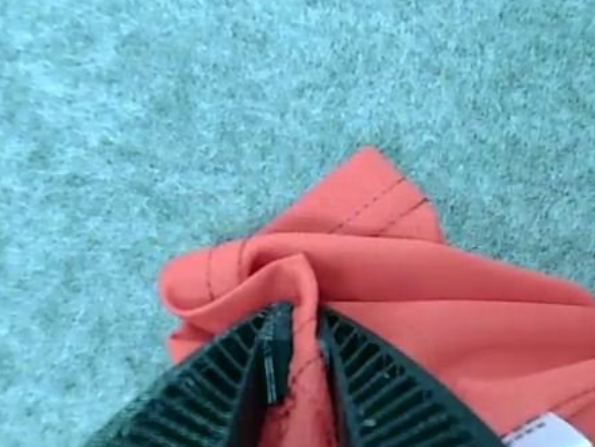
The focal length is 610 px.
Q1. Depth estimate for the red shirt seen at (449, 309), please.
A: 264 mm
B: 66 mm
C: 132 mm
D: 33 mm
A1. C

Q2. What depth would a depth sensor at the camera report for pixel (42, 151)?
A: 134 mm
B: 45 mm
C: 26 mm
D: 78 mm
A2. A

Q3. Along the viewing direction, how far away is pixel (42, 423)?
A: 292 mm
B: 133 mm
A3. B

